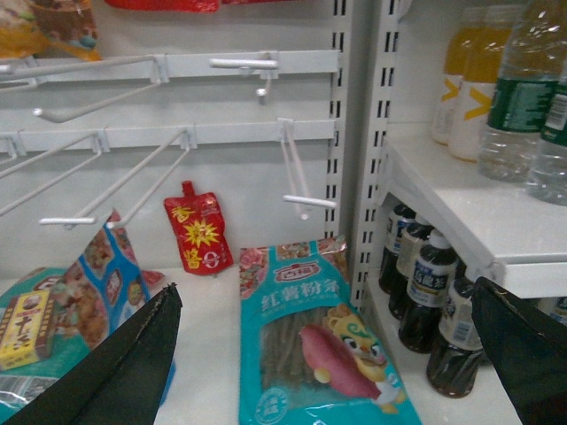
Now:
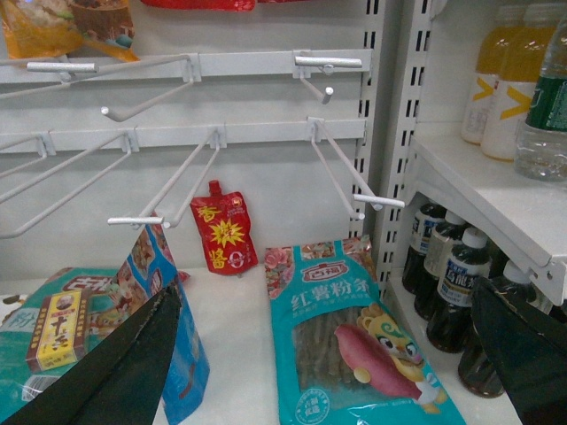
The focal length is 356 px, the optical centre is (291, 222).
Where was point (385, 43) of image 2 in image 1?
[355, 45]
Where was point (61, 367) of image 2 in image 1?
[22, 366]
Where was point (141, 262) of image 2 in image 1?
[96, 262]
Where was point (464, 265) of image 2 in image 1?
[430, 265]
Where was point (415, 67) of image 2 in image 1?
[384, 68]
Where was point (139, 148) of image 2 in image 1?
[109, 148]
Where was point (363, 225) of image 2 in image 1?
[339, 225]
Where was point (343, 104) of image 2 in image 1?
[314, 104]
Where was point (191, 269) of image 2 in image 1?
[167, 269]
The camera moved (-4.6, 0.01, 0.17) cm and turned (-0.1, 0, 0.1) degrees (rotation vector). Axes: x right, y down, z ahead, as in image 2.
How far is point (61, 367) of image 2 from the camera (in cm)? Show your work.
Match in image 1: (22, 366)
Lens distortion: small
Corrected for the turn = (22, 366) rotated by (0.1, 0, -0.1) degrees = (22, 366)
Disparity in x = 22 - 61 = -39 px
Pixels from centre = 22 - 291 = -269 px
Depth = (focal length * move right - pixels from centre * move ahead) / disparity = (356 * (-4.6) - (-269) * 0.17) / (-39) = (-1637.6 - (-45.73)) / (-39) = -1591.87 / (-39) = 40.8 cm
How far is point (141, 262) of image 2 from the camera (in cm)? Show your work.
Match in image 1: (96, 262)
Lens distortion: small
Corrected for the turn = (96, 262) rotated by (0.1, 0, -0.1) degrees = (96, 262)
Disparity in x = 96 - 141 = -45 px
Pixels from centre = 96 - 291 = -195 px
Depth = (focal length * move right - pixels from centre * move ahead) / disparity = (356 * (-4.6) - (-195) * 0.17) / (-45) = (-1637.6 - (-33.15)) / (-45) = -1604.45 / (-45) = 35.7 cm
